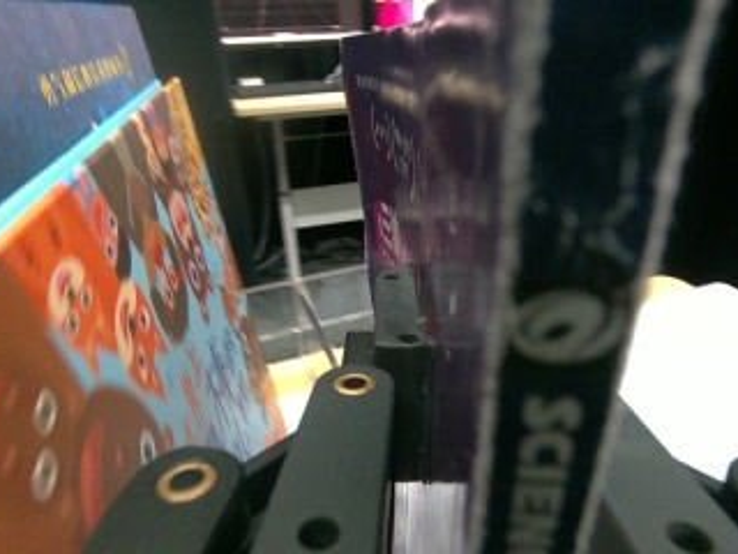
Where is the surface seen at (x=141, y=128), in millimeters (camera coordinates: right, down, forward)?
(-81, -53, 181)

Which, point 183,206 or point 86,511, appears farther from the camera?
point 183,206

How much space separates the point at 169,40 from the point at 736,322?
148.5cm

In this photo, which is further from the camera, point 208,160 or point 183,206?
point 208,160

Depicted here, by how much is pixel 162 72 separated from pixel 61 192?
157.7 centimetres

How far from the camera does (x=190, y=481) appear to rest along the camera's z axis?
0.062m

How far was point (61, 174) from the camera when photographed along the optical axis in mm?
98

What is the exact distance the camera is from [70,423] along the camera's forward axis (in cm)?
7.8

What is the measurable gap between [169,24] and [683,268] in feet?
5.361

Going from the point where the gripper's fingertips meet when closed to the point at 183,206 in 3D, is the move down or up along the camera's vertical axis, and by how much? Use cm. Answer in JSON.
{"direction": "up", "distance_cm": 3.7}

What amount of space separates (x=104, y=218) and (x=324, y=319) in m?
0.257

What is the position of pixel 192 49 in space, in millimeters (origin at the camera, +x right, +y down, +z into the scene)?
(-487, -629, 1399)

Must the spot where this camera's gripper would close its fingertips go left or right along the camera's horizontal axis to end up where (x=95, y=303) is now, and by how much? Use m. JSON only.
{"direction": "left", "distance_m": 0.068}

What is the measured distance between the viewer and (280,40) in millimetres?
1600

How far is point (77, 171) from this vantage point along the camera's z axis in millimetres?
102

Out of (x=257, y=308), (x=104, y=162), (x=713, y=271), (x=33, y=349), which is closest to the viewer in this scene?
(x=33, y=349)

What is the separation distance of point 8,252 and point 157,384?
73 mm

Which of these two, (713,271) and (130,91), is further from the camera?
(713,271)

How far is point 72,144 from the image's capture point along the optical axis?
0.418 feet

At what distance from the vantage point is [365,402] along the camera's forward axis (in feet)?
0.234

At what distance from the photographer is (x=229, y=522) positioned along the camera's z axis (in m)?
0.057

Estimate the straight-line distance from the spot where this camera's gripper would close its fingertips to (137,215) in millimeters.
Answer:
93

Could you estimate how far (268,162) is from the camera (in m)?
1.823

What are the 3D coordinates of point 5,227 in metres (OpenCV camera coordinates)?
(-0.054, -0.007, 0.076)

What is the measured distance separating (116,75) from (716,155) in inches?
60.80

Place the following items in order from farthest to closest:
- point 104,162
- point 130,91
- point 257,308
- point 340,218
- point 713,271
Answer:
point 340,218
point 713,271
point 257,308
point 130,91
point 104,162

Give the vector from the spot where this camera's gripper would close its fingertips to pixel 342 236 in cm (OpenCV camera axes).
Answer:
(-13.3, -19.3, 220.0)
